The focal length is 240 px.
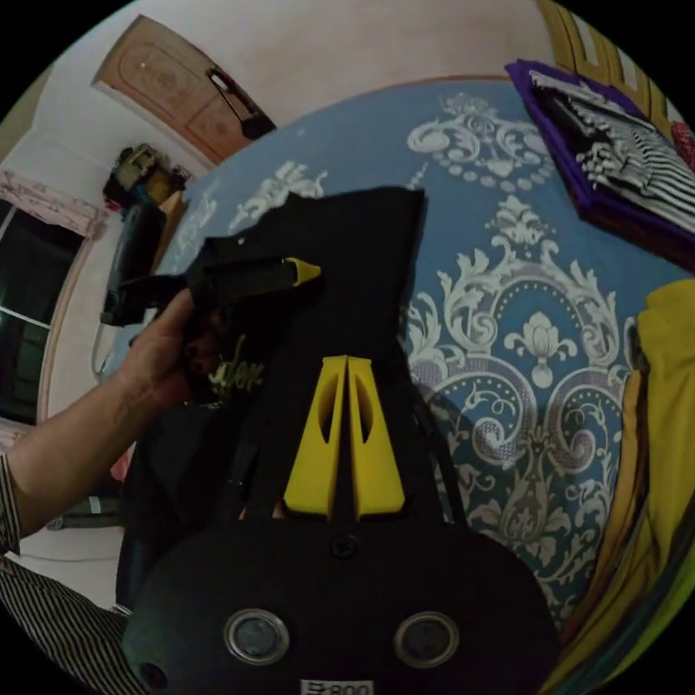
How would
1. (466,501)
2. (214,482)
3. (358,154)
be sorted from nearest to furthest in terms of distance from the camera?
(466,501) < (214,482) < (358,154)

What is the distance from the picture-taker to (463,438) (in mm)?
175

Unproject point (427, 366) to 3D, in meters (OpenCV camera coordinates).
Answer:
(0.073, 0.016, 0.207)

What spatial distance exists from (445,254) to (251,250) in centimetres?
31.9

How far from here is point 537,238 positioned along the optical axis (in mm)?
188

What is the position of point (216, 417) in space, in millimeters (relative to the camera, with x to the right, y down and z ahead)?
(-195, 101, 306)

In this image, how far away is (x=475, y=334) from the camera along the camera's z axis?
0.195 metres

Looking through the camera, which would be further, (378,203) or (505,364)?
(378,203)

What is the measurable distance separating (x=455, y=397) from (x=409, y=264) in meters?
0.145

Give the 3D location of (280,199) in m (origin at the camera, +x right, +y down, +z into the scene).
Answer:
(-0.129, -0.294, 0.407)

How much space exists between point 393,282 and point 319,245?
0.416ft

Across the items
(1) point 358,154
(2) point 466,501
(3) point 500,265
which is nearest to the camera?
(2) point 466,501

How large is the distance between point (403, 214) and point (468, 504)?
0.306 m

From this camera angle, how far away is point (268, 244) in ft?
1.180

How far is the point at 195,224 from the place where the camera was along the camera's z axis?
0.615 m

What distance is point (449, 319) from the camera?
209mm

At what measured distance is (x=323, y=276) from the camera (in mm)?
282

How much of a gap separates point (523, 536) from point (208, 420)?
413 mm

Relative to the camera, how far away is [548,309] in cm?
16.9

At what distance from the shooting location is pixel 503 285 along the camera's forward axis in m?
0.193

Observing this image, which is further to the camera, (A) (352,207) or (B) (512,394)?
(A) (352,207)

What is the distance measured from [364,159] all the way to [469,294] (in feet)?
1.043

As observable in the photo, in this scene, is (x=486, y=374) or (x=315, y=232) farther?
(x=315, y=232)
